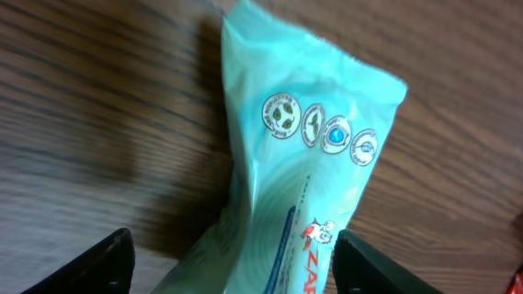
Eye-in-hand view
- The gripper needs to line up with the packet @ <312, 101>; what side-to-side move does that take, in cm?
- right 2.6 cm
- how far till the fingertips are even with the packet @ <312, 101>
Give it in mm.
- 24 mm
